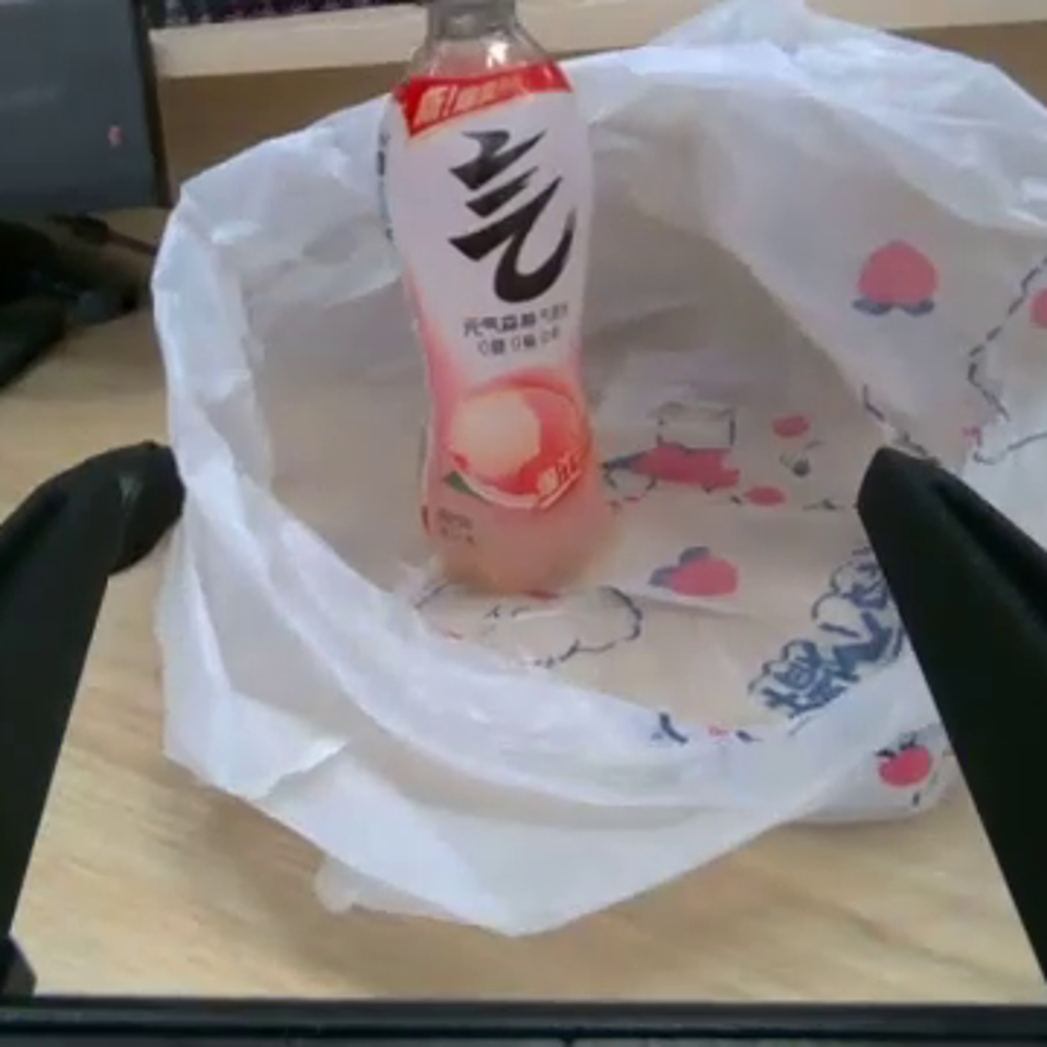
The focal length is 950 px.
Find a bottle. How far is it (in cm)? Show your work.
Pixel: (498, 321)
Endpoints: (408, 301), (582, 289)
Size in pixels = sqrt((582 - 408)**2 + (301 - 289)**2) = 174 px
True size ~ 5.4 cm
Depth = focal length * true size / size in pixels = 950 * 5.4 / 174 = 29.5 cm
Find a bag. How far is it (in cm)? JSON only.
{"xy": [379, 844], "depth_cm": 21.8}
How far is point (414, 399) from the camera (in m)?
0.448
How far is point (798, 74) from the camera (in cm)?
29.0
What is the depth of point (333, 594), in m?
0.274
